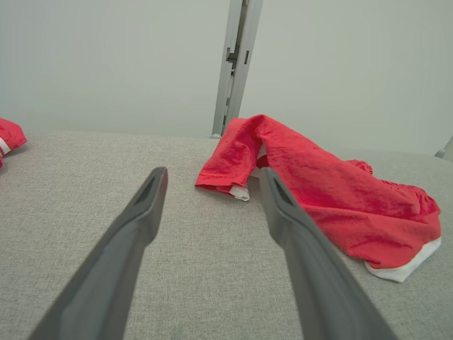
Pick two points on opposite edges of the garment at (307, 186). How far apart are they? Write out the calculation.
Physical size ~ 26.5 cm
Endpoints: (219, 142), (434, 250)
Size in pixels = sqrt((434 - 219)**2 + (250 - 142)**2) = 241 px
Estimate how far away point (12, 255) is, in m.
0.193
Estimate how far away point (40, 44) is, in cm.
55.3
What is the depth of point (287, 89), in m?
0.704
